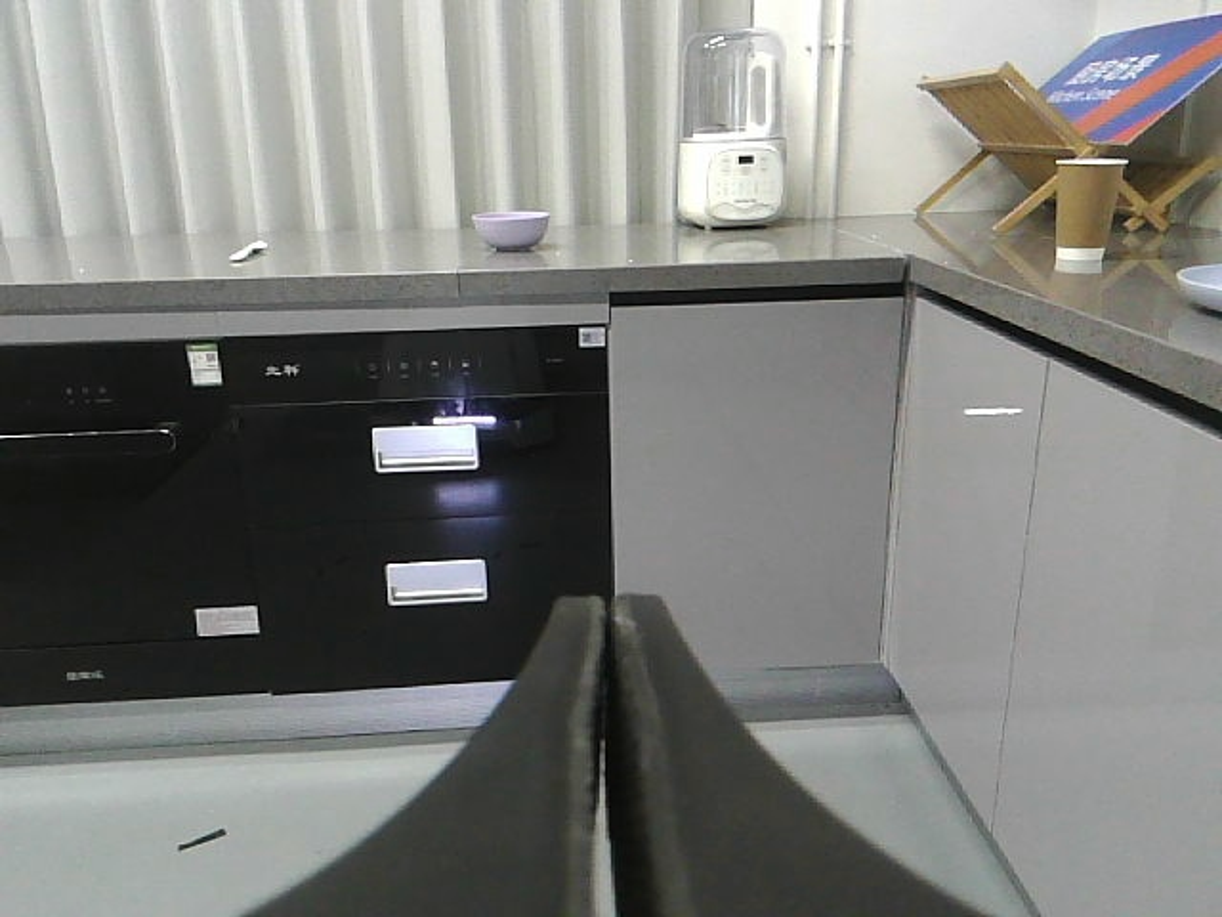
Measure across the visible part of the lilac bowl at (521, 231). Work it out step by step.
Physical size ~ 12.0 cm
Edge pixels: (476, 231), (547, 231)
Size in pixels = 547 - 476 = 71 px
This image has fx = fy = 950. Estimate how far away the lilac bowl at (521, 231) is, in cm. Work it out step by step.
Depth = focal length * physical size / size in pixels = 950 * 12.0 / 71 = 160.6 cm
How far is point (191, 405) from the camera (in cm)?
148.0
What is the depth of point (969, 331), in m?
1.283
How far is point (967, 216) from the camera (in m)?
1.941
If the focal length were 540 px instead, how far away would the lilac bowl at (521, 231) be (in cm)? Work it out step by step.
Depth = focal length * physical size / size in pixels = 540 * 12.0 / 71 = 91.3 cm
